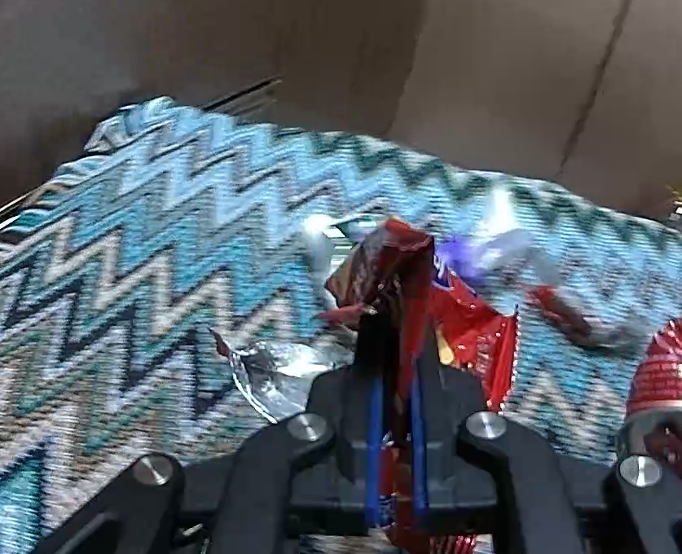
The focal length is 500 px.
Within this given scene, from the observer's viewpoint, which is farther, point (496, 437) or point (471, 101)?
point (471, 101)

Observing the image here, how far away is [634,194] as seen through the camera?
105.2 centimetres

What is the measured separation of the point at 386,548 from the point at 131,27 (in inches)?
17.53

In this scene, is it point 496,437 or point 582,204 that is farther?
point 582,204

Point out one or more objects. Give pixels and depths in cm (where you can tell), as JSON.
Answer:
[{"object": "zigzag cloth", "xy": [38, 341], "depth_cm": 23.5}, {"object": "red snack wrapper", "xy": [446, 333]}, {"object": "silver foil scrap", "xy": [283, 370], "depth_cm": 25.8}]

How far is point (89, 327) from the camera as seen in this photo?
0.254m

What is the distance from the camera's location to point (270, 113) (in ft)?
2.292

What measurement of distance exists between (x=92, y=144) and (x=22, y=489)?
29.4cm

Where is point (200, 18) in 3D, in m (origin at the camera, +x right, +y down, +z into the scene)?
(-0.156, -0.264, 0.461)

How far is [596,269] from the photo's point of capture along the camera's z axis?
0.378m

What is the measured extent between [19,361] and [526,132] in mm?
1143

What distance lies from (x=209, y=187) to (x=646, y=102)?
1.004 meters

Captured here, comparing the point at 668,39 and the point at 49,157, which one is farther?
the point at 668,39

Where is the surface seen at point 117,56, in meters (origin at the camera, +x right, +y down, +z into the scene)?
(-0.211, -0.191, 0.394)

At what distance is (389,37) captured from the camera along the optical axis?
3.158ft

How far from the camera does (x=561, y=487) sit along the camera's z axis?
64mm

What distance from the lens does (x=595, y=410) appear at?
0.272 meters

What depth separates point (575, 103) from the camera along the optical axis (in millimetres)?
1004
